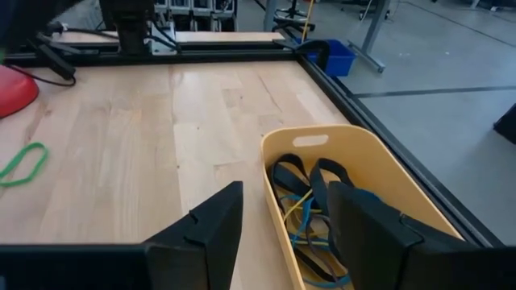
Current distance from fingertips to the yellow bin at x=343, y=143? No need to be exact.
9 inches

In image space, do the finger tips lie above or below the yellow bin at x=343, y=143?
below

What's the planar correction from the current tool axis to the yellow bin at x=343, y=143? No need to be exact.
right 4 inches and down 2 inches

